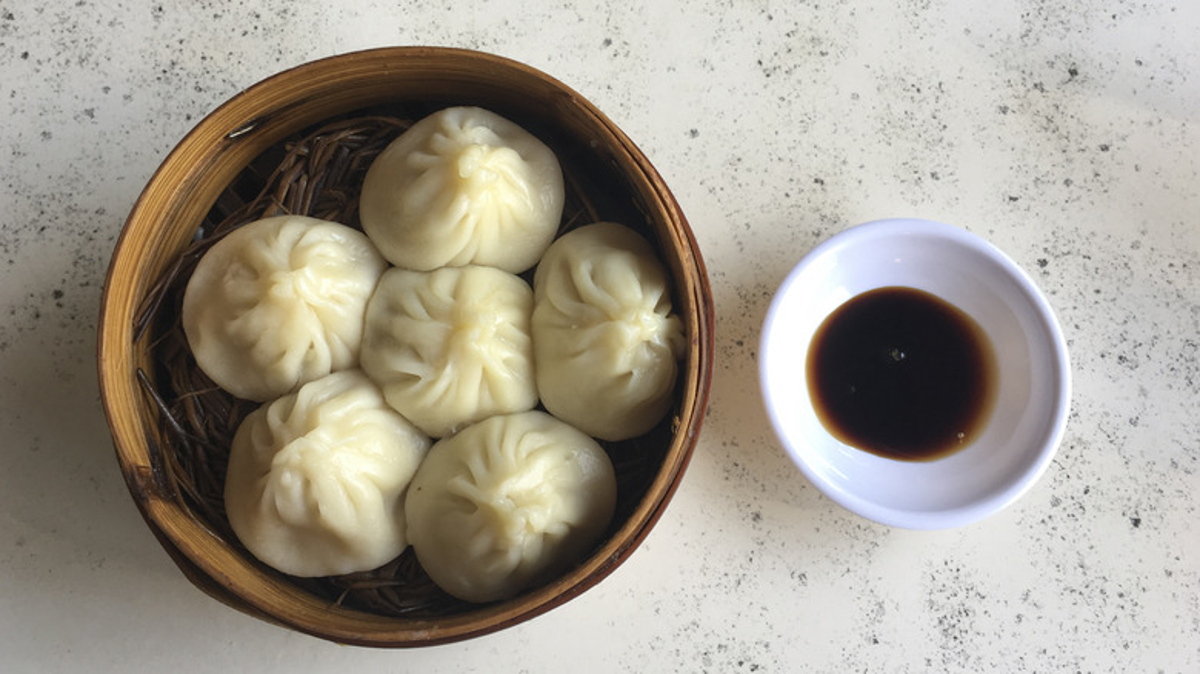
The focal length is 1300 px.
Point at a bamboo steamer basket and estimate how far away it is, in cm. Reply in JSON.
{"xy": [265, 136], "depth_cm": 40.6}
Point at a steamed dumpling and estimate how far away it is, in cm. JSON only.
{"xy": [605, 333], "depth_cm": 37.6}
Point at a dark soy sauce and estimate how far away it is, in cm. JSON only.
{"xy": [902, 374], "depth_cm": 42.7}
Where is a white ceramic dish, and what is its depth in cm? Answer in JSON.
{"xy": [1014, 357], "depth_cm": 41.9}
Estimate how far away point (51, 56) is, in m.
0.456
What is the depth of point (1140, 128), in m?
0.460
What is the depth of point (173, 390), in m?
0.408
